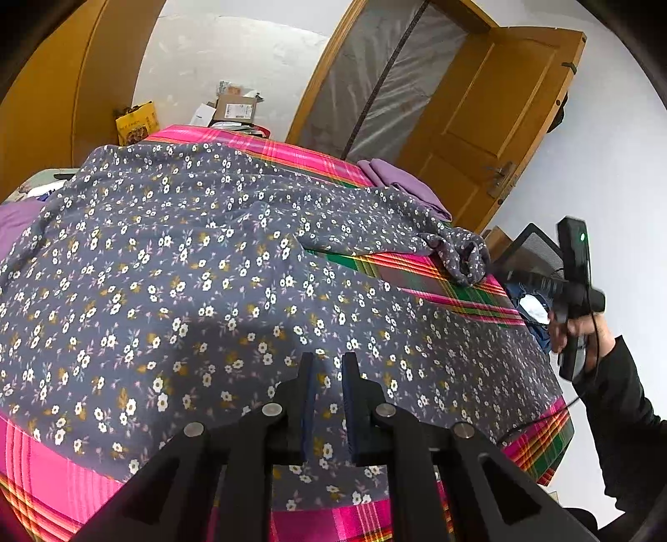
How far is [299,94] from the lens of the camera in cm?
102.5

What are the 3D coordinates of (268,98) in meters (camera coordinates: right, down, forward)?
(-0.319, -0.996, 1.004)

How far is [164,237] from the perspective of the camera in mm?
174

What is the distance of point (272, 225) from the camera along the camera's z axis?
21.5 cm

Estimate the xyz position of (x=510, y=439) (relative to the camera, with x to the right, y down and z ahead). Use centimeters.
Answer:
(18.2, 14.9, 17.9)

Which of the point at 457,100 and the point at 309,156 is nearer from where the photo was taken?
the point at 309,156

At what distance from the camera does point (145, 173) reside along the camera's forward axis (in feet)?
0.806

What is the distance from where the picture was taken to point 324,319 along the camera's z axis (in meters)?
0.203

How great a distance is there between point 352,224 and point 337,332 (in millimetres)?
177

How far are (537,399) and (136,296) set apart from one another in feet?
1.488

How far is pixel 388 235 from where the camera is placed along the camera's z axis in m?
0.349

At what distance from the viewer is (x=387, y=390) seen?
0.581ft

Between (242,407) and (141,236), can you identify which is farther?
(141,236)

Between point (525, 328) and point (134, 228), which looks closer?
point (134, 228)

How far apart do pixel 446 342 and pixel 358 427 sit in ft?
0.671

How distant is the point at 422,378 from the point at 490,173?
42.58 inches

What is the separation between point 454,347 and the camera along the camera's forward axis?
0.243 m

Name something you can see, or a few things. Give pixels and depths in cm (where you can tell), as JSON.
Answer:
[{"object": "folded purple cloth", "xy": [399, 183]}, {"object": "sleeve", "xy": [417, 225], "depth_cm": 42.4}, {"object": "grey floral dress", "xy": [200, 267], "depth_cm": 18.8}, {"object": "wooden door", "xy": [492, 124], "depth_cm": 83.3}, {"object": "pink plaid bedcover", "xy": [50, 463]}]
